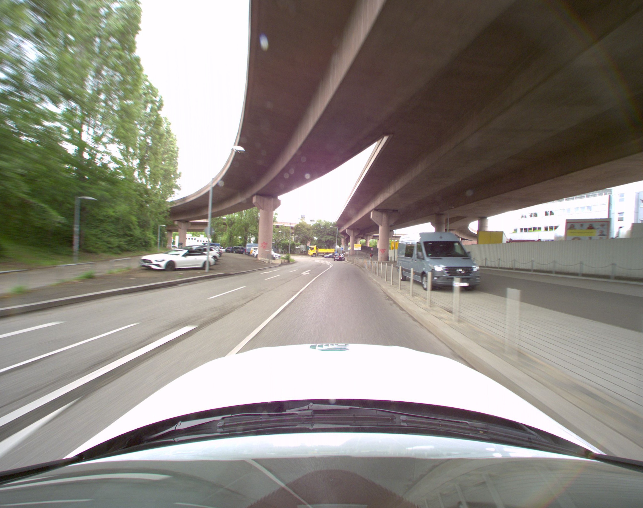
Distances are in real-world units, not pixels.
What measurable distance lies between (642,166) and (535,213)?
6595 cm

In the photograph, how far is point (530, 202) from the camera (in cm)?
3506

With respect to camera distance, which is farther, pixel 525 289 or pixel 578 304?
pixel 525 289

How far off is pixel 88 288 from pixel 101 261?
1313 centimetres

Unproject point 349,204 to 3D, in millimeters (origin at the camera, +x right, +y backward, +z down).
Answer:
(5576, -56269, -11165)

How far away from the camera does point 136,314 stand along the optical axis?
5.77 meters

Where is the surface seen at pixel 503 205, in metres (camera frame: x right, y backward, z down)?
(28.24, -38.21, -7.40)

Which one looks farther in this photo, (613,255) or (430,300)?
(613,255)

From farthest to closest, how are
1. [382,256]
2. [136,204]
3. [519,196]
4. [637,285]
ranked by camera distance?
[382,256], [519,196], [136,204], [637,285]

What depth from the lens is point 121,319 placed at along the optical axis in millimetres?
5313

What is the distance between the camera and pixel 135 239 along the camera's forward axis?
1177 inches

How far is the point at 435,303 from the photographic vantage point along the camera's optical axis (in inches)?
257

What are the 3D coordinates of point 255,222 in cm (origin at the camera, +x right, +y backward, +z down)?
(-1979, -6784, -847)

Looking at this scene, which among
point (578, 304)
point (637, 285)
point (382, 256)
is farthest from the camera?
point (382, 256)

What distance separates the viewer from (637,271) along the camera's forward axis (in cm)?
1512

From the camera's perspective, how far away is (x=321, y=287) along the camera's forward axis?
10.8 meters

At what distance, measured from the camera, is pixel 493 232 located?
30.1m

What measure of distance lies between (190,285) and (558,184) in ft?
120

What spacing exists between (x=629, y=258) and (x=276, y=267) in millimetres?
26633

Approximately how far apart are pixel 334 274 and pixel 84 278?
1345cm

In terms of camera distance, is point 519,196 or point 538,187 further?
point 519,196

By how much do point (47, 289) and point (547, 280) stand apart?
21685 millimetres

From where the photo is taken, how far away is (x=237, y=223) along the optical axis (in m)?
73.9
